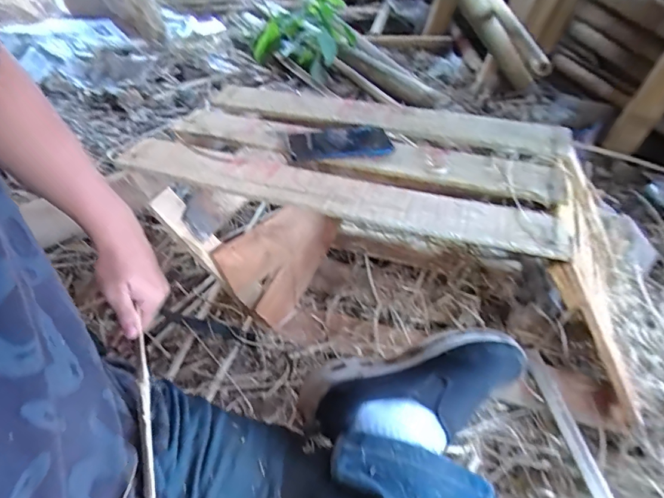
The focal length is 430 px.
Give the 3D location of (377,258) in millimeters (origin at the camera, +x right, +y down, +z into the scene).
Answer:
(94, 20, 882)

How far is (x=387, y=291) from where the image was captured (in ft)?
2.671

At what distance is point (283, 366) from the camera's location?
0.739 metres

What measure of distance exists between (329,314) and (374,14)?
181.6cm

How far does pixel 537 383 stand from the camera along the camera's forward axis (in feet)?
2.201

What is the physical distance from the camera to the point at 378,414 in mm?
423

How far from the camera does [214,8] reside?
82.59 inches

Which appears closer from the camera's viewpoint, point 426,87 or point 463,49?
point 426,87

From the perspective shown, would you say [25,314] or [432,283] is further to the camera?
[432,283]

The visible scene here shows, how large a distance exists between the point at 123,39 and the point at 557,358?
6.062ft

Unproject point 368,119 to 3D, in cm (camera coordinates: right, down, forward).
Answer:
(6.1, -21.7, 71.8)

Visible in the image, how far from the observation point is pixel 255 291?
73.7 cm

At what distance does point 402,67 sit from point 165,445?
1.523 metres

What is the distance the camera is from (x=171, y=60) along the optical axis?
1.648 metres

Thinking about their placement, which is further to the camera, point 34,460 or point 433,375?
point 433,375

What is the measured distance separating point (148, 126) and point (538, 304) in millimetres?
1093

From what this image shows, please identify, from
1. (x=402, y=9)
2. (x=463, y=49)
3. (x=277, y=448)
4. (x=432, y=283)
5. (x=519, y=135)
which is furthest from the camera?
(x=402, y=9)

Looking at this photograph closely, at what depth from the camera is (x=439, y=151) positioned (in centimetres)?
64.0

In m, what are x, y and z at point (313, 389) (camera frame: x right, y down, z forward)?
(-0.021, 0.153, 0.469)

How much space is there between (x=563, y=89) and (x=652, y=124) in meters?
0.291

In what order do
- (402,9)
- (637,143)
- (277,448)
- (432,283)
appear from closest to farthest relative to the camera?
(277,448)
(432,283)
(637,143)
(402,9)

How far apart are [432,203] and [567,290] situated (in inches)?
7.47

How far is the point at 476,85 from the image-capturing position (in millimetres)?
1597
